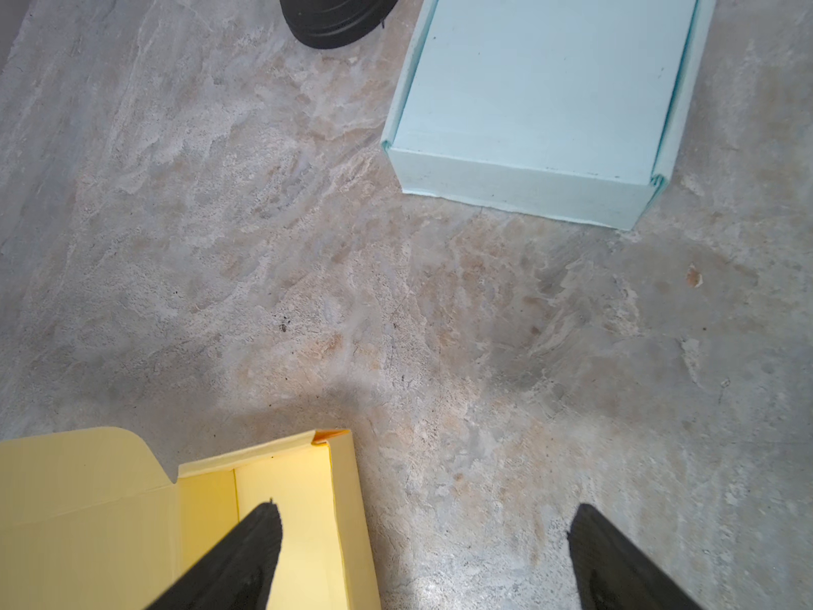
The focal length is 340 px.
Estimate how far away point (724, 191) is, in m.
0.19
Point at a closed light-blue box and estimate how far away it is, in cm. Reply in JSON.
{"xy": [543, 95], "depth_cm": 18.7}
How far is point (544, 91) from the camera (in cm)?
18.7
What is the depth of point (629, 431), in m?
0.19
